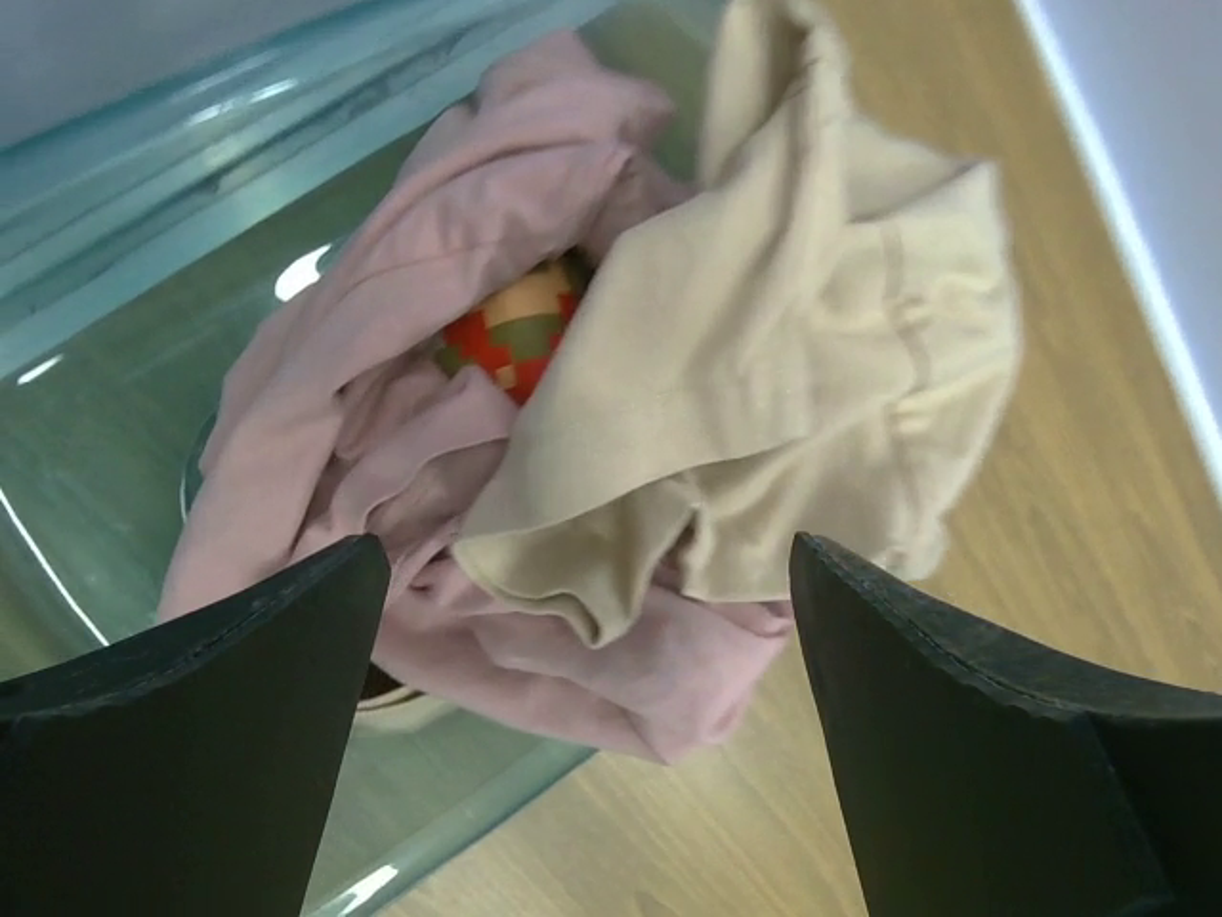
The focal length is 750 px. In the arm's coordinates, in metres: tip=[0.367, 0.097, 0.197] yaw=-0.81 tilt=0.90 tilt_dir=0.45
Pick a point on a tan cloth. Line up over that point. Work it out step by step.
Tan cloth: at (787, 358)
Spot straight below the gripper: (526, 523)
Gap right in the image ≈ 0.067 m
Gap up in the image ≈ 0.043 m
Image right, in the arm's axes = (cos(yaw), sin(yaw)) = (cos(-0.81), sin(-0.81)) = (0.689, -0.724)
Image up, in the arm's axes = (-sin(yaw), cos(yaw)) = (0.724, 0.689)
Move = gap right · image right + gap up · image up = 0.067 · (0.689, -0.724) + 0.043 · (0.724, 0.689) = (0.077, -0.019) m
New position = tip + move = (0.367, 0.097) + (0.077, -0.019) = (0.444, 0.078) m
Distance to move = √(0.077² + (-0.019)²) = 0.079 m
Lined up before moving (within 0.02 m)? 0.079 ≥ 0.02, so no
